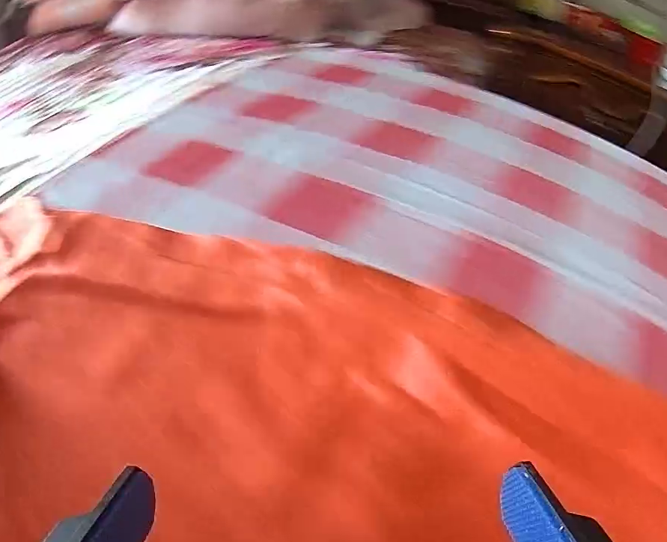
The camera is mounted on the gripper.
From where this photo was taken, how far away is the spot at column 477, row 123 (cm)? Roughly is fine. 40 cm
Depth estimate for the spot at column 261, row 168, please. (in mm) 326 mm
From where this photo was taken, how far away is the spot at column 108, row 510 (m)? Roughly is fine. 0.08 m
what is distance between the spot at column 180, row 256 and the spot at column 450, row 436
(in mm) 168 mm
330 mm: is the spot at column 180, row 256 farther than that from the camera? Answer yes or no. no
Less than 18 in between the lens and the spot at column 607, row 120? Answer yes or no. no
